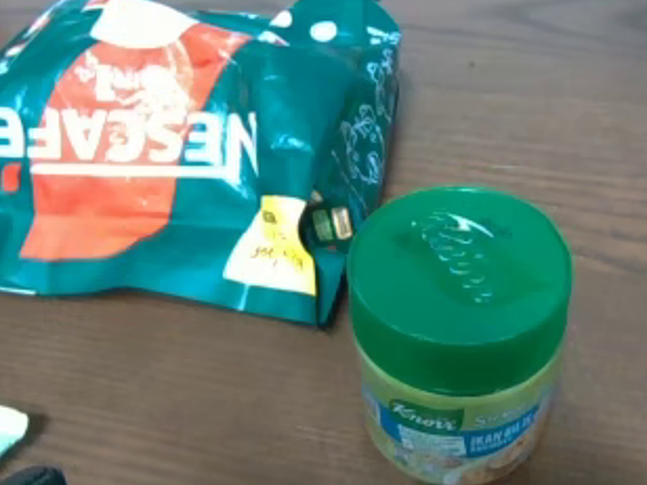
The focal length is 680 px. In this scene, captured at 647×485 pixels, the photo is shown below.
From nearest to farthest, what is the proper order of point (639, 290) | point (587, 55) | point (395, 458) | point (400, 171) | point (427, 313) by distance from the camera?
point (427, 313)
point (395, 458)
point (639, 290)
point (400, 171)
point (587, 55)

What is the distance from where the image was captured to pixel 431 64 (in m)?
0.442

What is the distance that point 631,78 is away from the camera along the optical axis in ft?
1.336

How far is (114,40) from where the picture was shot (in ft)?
1.007

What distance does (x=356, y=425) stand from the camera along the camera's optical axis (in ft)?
0.834

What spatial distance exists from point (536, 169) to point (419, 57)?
137 millimetres

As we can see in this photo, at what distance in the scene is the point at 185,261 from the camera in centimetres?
29.7

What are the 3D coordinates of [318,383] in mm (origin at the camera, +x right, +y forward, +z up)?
(-1, 270, -56)

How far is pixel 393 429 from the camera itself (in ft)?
0.703

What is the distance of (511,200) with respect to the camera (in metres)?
0.210

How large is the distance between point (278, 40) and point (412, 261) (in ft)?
0.538

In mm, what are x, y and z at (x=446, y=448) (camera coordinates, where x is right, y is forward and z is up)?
(39, 208, -64)

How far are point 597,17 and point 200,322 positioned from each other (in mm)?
356

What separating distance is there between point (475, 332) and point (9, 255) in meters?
0.223

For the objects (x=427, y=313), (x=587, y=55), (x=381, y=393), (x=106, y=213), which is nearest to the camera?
(x=427, y=313)

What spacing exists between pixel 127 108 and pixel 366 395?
166 mm

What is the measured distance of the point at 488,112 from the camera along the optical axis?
0.396 metres

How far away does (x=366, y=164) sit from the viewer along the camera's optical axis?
313 mm

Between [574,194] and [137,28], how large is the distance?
0.720 ft

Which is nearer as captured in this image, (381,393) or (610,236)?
(381,393)

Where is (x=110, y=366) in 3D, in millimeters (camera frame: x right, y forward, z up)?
(-87, 289, -51)

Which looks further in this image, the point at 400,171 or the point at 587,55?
the point at 587,55
